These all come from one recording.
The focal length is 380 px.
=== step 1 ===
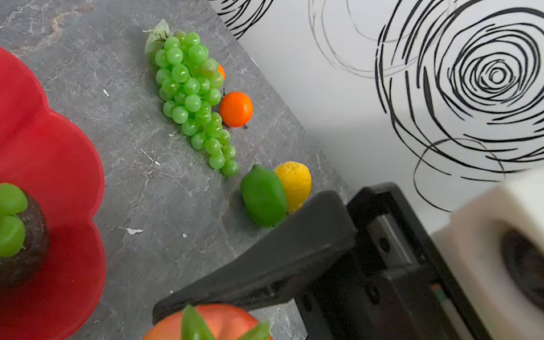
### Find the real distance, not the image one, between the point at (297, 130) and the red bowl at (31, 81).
44.5 centimetres

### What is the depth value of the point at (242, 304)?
15.4 centimetres

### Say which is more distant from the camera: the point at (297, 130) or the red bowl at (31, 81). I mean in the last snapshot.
the point at (297, 130)

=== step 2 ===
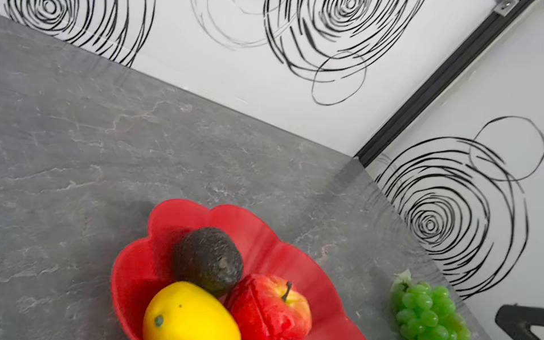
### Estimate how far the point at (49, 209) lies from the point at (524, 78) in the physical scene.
87.0 centimetres

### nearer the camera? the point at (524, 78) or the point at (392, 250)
the point at (392, 250)

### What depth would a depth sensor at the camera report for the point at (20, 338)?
22.0 centimetres

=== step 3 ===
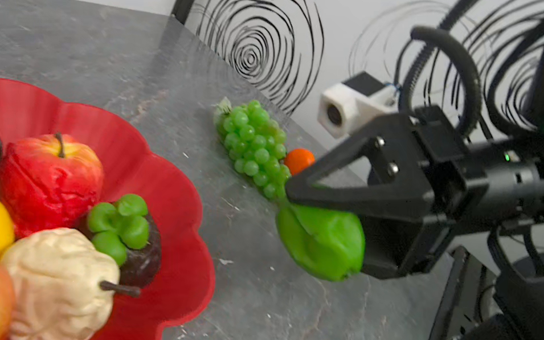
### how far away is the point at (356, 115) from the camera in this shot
32.1 centimetres

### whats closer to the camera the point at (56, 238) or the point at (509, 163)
the point at (56, 238)

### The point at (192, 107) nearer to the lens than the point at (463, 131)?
nope

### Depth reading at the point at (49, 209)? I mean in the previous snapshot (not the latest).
30.1 centimetres

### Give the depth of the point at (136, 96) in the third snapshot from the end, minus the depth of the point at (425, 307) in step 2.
-11.2 centimetres

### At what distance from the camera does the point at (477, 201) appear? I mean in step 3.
25.1 centimetres

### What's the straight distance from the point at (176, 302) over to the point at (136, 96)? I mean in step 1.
32.9 centimetres

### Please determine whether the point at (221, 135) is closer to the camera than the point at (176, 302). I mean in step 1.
nope

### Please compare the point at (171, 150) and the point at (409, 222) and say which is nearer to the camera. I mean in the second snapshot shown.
the point at (171, 150)

